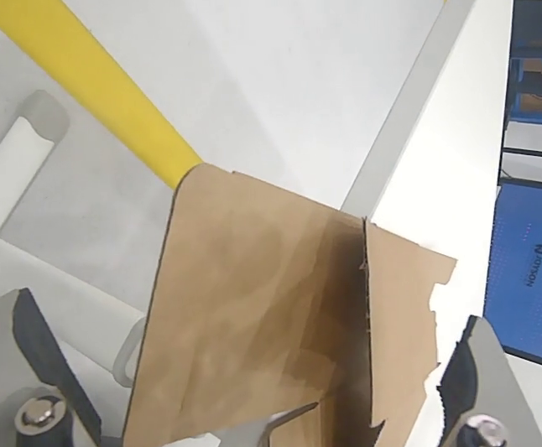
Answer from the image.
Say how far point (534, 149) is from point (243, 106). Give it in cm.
About 304.5 centimetres

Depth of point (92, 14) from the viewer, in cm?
About 67.9 centimetres

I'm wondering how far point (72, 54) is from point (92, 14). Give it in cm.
About 7.3 centimetres

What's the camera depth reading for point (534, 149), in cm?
About 319.9 centimetres

